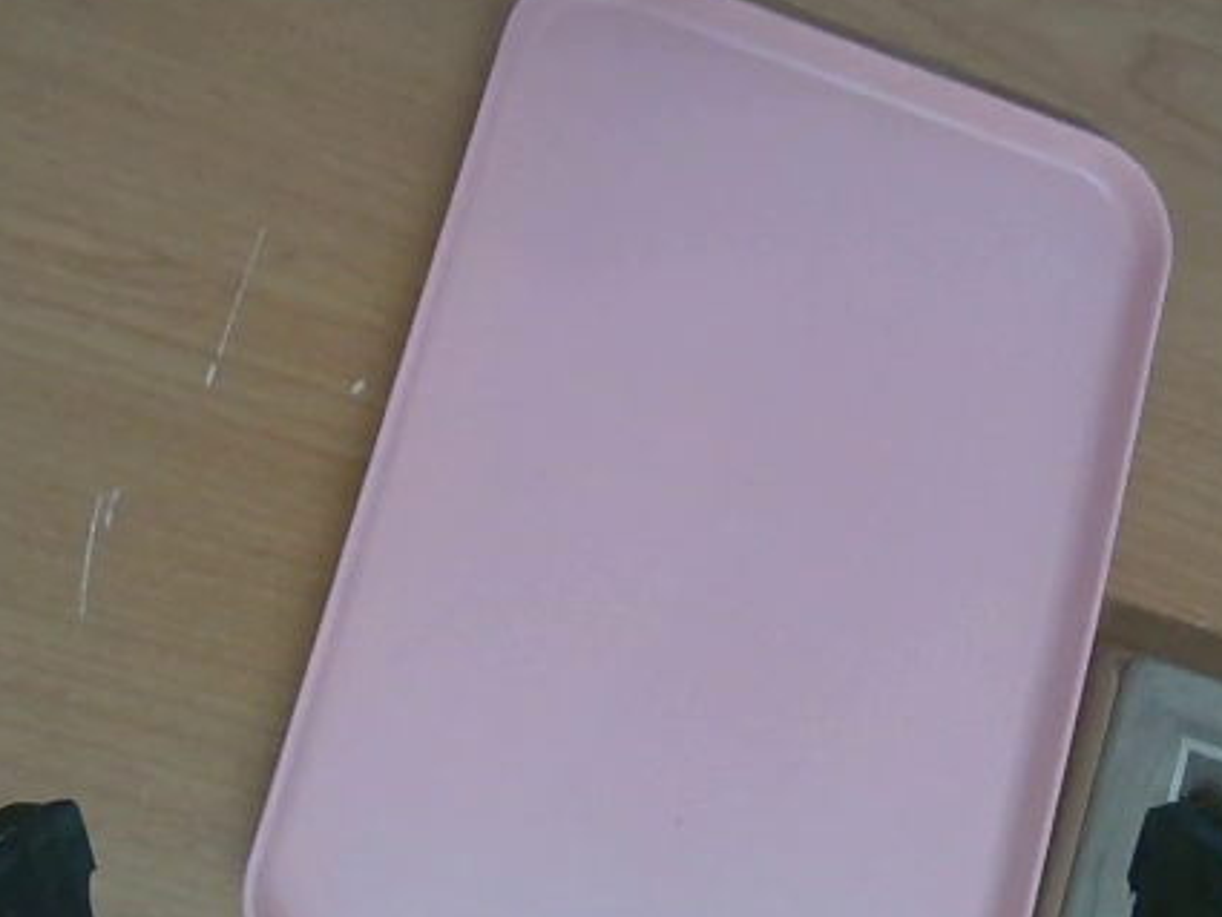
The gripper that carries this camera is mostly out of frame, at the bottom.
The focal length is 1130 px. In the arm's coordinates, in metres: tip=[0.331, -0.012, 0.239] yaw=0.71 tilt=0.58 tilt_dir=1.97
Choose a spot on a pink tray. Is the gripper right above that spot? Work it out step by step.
Pink tray: pixel (677, 748)
Spot straight below the gripper: (456, 683)
Offset right in the picture ≈ 0.062 m
Offset up in the picture ≈ -0.019 m
Picture right, in the arm's axes = (cos(yaw), sin(yaw)) = (cos(0.71), sin(0.71)) = (0.758, 0.652)
Picture up, in the arm's axes = (-sin(yaw), cos(yaw)) = (-0.652, 0.758)
Move = offset right × picture right + offset up × picture up = 0.062 × (0.758, 0.652) + (-0.019) × (-0.652, 0.758) = (0.059, 0.026) m
New position = tip + move = (0.331, -0.012) + (0.059, 0.026) = (0.390, 0.014) m
Distance to move = √(0.059² + 0.026²) = 0.064 m
Lined up (within 0.02 m)? 0.064 ≥ 0.02, so no
